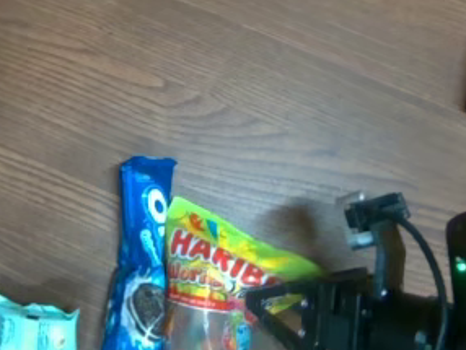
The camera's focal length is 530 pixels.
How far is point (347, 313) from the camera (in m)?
0.362
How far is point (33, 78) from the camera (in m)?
0.515
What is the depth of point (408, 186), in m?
0.533
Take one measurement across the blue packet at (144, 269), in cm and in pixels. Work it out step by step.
Real size ≈ 4.2 cm
Opposite edges: (118, 267), (165, 272)
Apparent size = √((165 − 118)² + (272 − 267)²) = 47 px
